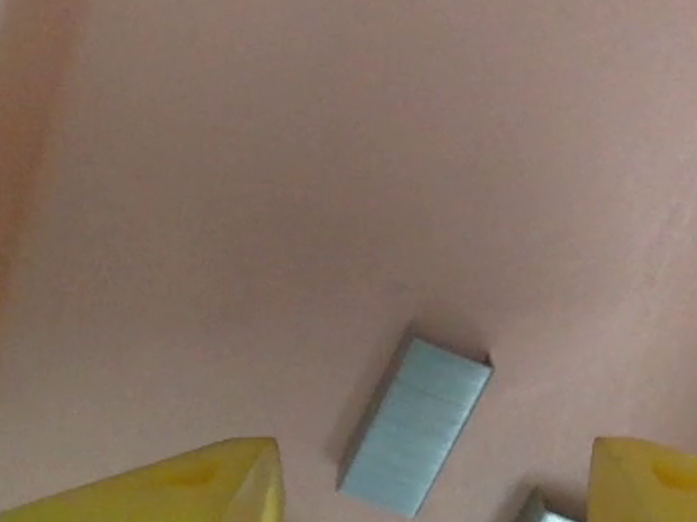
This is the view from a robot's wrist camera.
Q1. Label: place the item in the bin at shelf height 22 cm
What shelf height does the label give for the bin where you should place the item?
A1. The label gives a shelf height of 22 cm.

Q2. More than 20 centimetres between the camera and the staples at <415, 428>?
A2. No

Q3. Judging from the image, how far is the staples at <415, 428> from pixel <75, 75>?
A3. Straight line: 6.8 centimetres.

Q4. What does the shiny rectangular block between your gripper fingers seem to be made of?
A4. Metal

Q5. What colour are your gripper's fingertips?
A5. Yellow

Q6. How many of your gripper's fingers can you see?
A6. You can see two gripper fingers.

